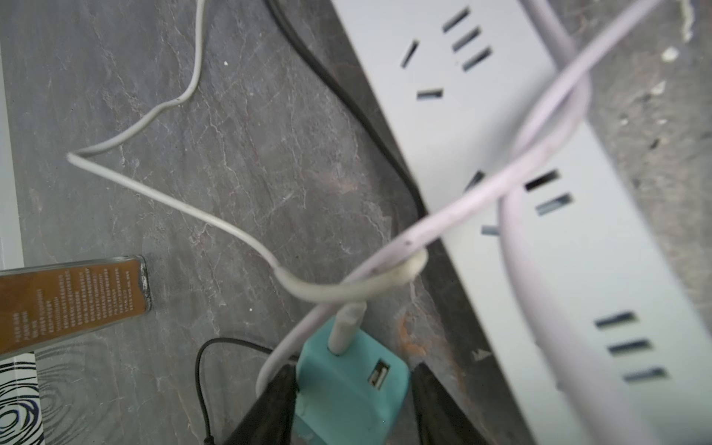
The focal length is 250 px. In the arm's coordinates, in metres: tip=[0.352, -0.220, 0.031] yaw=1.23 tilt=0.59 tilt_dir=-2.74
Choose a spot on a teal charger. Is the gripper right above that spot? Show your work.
Teal charger: at (352, 385)
Where the gripper would land: (359, 359)
Error right in the image ≈ 0.000 m
Error up in the image ≈ -0.006 m
Image right, in the arm's axes = (cos(yaw), sin(yaw)) = (cos(1.23), sin(1.23)) = (0.334, 0.942)
Image up, in the arm's axes = (-sin(yaw), cos(yaw)) = (-0.942, 0.334)
Move = error right × image right + error up × image up = 0.000 × (0.334, 0.942) + (-0.006) × (-0.942, 0.334) = (0.006, -0.002) m
Target = tip + move = (0.352, -0.220) + (0.006, -0.002) = (0.358, -0.222) m
Length of the move = √(0.006² + (-0.002)²) = 0.006 m
Lined up (within 0.02 m)? 0.006 < 0.02, so yes
